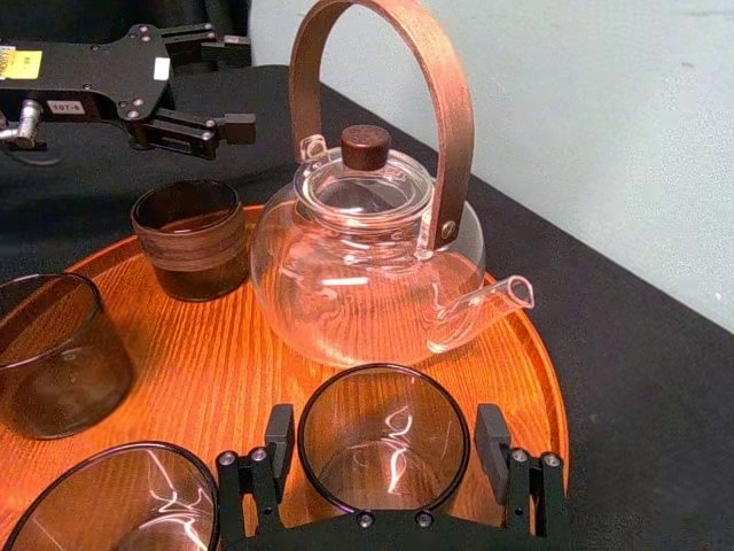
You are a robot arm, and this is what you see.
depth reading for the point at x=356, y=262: 23.3cm
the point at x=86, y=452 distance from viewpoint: 22.7cm
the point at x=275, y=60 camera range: 84.5cm
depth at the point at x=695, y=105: 28.1cm
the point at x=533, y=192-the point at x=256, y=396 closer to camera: the point at x=256, y=396
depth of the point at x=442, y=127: 18.3cm
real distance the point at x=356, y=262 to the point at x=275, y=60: 75.5cm
